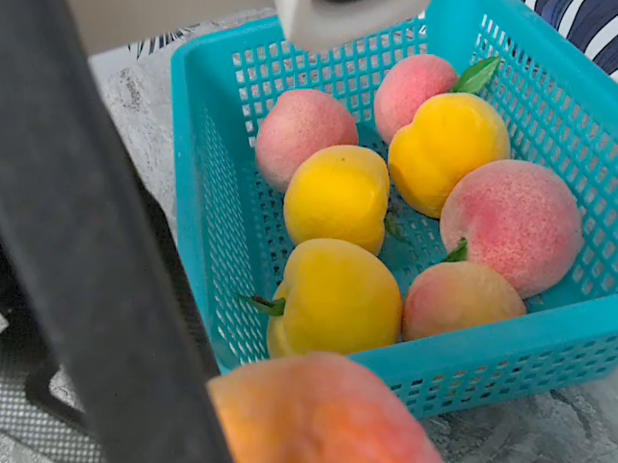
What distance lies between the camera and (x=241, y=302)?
343 mm

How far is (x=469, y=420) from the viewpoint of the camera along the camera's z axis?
0.33 metres

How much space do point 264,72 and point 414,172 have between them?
6.56 inches

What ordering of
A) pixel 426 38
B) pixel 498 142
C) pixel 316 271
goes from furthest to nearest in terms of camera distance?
pixel 426 38, pixel 498 142, pixel 316 271

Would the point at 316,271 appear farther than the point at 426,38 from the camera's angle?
No

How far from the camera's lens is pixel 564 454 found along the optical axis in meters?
0.31

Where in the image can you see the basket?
(528, 370)

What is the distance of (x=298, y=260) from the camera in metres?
0.32

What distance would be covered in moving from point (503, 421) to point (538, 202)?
0.12 meters

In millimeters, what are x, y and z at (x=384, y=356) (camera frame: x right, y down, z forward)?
(30, 50, 240)

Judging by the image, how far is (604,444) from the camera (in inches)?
12.21

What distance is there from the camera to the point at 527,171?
357 millimetres

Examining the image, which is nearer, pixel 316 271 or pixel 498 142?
pixel 316 271

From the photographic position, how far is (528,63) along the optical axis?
0.42 metres

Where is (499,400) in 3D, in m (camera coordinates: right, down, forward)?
(0.106, 0.090, 0.326)

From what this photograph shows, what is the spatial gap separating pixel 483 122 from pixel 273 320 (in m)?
0.19

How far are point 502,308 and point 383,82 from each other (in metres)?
0.27

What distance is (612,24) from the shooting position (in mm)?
558
